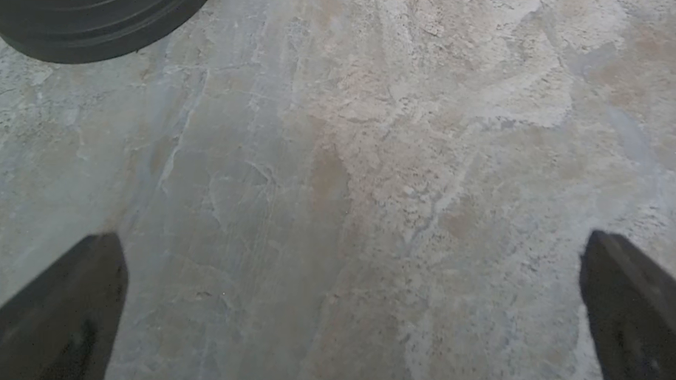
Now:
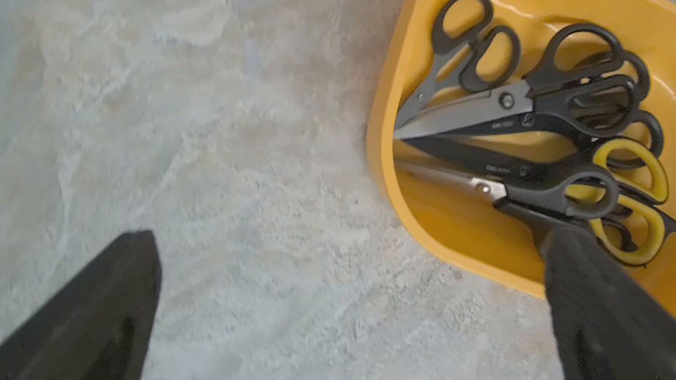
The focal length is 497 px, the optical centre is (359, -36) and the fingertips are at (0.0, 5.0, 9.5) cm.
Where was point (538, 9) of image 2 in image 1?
out of view
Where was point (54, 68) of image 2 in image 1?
[361, 180]
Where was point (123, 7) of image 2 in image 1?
[429, 89]
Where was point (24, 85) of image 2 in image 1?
[326, 206]
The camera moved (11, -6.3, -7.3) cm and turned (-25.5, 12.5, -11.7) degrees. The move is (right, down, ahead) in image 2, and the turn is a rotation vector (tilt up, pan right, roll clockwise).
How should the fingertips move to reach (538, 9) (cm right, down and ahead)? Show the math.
Same point in image 1: out of view, so can't triangulate
Estimated depth: about 32.1 cm
Right of the camera: about 11.5 cm
Down from the camera: about 2.7 cm
Offset = (right, down, depth) - fingertips = (11.5, 2.7, 32.1) - (0.0, 5.0, 9.5) = (11.5, -2.3, 22.6) cm
Between the fingers? no
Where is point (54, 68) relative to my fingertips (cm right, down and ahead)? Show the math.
Same point in image 1: (361, 180)
Lens distortion: small
Corrected for the turn = (361, 180) rotated by (25.5, -12.5, 11.7) degrees = (234, -65)
Shift in x = 234 - 54 = 180 px
Pixels from centre = 234 - 359 = -125 px
Depth = (focal length * move right - pixels from centre * move ahead) / shift = (497 * 11 - (-125) * (-7.3)) / 180 = (5467 - 912.5) / 180 = 4554.5 / 180 = 25.3 cm
Right of the camera: about -15.5 cm
Down from the camera: about 4.9 cm
Offset = (right, down, depth) - fingertips = (-15.5, 4.9, 25.3) - (0.0, 5.0, 9.5) = (-15.5, -0.1, 15.8) cm
Between the fingers? no
